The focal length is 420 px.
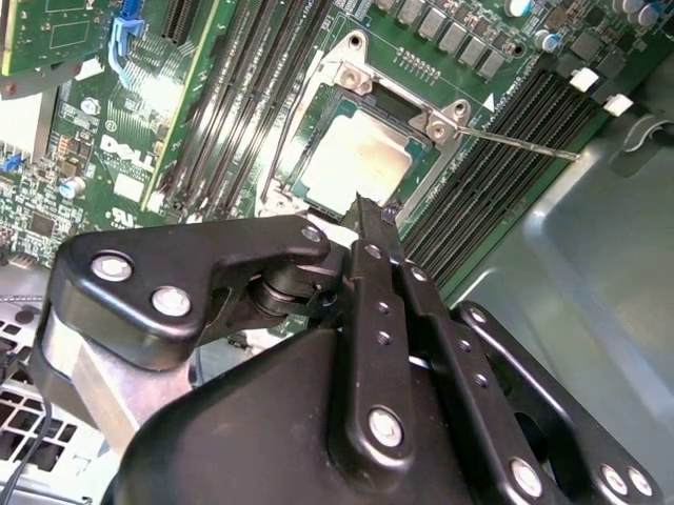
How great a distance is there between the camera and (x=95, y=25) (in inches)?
5.79

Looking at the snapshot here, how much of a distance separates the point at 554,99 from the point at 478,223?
0.068m

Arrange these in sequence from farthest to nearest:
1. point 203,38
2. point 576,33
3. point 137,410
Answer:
1. point 576,33
2. point 203,38
3. point 137,410

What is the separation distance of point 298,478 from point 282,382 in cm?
1.6

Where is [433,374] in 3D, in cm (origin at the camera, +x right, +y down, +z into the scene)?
(2.1, 2.7, 9.1)

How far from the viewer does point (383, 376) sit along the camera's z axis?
0.236 ft

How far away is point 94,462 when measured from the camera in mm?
226

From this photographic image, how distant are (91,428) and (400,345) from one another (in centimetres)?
24.3

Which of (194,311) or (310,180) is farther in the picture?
(310,180)

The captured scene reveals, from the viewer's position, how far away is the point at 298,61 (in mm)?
178

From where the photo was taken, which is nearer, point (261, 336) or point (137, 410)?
point (137, 410)

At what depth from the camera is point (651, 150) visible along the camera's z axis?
0.561 ft

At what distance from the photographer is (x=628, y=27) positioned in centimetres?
17.2

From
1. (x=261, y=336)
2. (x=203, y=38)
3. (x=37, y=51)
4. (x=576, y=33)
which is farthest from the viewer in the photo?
(x=261, y=336)

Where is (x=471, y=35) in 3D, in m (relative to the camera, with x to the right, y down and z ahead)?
(0.056, -0.089, 0.171)

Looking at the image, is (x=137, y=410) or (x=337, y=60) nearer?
(x=137, y=410)

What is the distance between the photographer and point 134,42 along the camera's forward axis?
6.92 inches

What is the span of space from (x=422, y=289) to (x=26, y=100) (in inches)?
7.37

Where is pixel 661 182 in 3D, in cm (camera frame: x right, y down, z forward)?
(12.8, -2.6, 16.1)

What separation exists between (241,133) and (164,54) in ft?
0.148

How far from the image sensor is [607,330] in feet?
0.501

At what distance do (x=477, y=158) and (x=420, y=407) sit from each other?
0.149 metres

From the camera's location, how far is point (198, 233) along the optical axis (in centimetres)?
8.9
